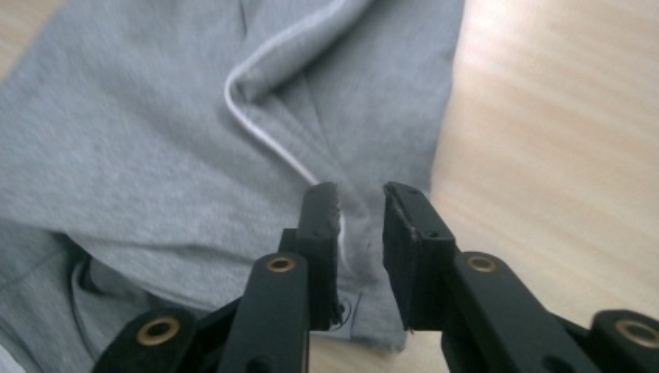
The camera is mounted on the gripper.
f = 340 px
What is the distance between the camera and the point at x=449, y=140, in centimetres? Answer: ~19 centimetres
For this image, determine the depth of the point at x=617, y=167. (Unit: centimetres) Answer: ~18 centimetres
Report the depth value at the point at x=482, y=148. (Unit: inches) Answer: ~7 inches
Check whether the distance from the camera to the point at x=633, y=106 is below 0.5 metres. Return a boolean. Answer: true
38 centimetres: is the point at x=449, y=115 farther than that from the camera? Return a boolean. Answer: false
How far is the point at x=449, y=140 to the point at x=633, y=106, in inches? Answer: ~4 inches
